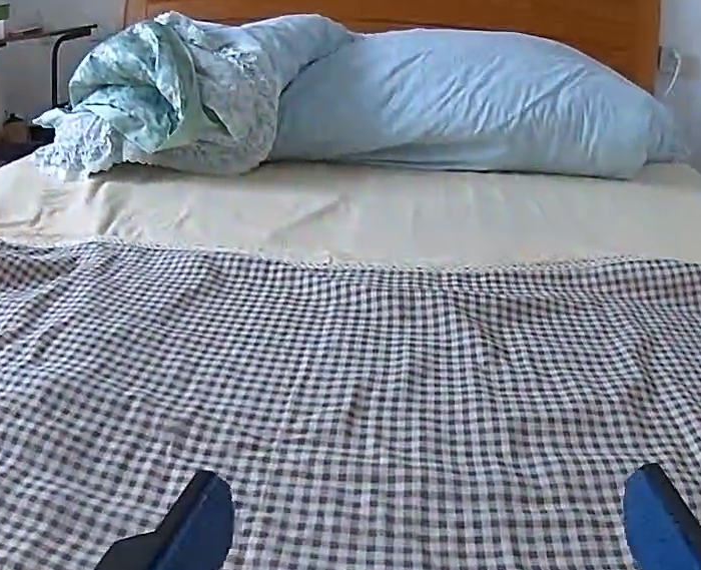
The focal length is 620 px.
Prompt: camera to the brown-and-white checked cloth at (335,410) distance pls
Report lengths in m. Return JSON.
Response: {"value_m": 0.539}

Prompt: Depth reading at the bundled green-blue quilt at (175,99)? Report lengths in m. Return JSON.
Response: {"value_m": 1.067}

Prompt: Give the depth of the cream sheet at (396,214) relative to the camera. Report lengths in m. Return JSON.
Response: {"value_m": 1.023}

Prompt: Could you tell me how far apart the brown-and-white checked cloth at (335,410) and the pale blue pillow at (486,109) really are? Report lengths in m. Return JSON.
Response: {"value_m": 0.877}

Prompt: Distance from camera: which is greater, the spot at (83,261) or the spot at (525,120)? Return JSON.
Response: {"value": "spot at (525,120)"}

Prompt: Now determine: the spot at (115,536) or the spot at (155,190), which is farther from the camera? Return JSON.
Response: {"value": "spot at (155,190)"}

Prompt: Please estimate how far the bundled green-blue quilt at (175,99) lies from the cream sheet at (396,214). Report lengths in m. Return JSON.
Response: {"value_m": 0.459}

